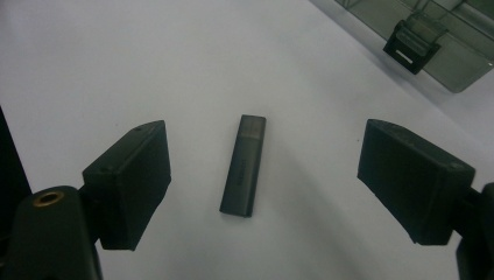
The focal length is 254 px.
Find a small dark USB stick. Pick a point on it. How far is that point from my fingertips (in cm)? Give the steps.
Where the fingertips would meet: pixel (266, 154), depth ≈ 11.2 cm
Small dark USB stick: pixel (244, 165), depth ≈ 14.7 cm
Ahead = object depth - fingertip depth = 14.7 - 11.2 = 3.5 cm
Right of the fingertips ≈ -1.0 cm
Down from the fingertips ≈ 0.8 cm
Distance = sqrt(ahead^2 + right^2 + down^2) = sqrt(3.5^2 + (-1.0)^2 + 0.8^2) = 3.7 cm
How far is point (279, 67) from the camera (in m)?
0.178
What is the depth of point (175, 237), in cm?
14.5
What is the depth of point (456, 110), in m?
0.152
